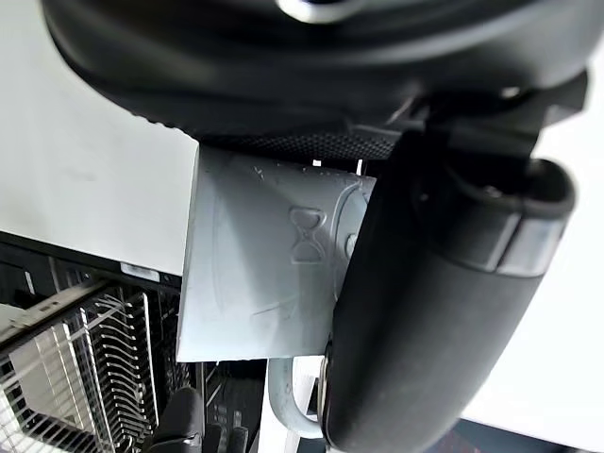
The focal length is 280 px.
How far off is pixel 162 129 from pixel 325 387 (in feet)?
1.040

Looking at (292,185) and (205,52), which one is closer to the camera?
(205,52)

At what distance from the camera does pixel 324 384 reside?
3.03 inches

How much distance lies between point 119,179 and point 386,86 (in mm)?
382

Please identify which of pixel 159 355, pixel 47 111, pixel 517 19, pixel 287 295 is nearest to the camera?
pixel 517 19

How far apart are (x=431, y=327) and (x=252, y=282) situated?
48 millimetres

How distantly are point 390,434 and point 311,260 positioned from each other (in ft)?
0.151

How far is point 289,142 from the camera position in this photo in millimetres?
68

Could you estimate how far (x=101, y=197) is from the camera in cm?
35.0

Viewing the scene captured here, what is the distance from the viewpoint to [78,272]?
40.6 cm

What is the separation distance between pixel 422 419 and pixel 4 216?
1.903ft

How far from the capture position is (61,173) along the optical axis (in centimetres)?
34.8

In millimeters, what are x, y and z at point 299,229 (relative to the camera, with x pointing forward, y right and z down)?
(79, -4, -3)

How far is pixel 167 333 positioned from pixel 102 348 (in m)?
0.112

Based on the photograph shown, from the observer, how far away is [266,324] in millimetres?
82

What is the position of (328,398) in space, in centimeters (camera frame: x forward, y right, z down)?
(7.3, 0.3, 4.1)

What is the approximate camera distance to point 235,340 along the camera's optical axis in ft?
0.267

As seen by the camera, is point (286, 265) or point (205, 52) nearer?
point (205, 52)

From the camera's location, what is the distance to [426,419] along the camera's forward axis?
0.061 meters

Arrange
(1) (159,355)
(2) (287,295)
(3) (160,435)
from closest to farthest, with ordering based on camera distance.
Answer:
1. (2) (287,295)
2. (3) (160,435)
3. (1) (159,355)

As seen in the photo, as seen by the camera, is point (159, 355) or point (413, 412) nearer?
point (413, 412)

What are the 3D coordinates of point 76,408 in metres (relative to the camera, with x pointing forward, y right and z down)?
(0.535, -0.460, 0.327)

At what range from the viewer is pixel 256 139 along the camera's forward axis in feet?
0.225
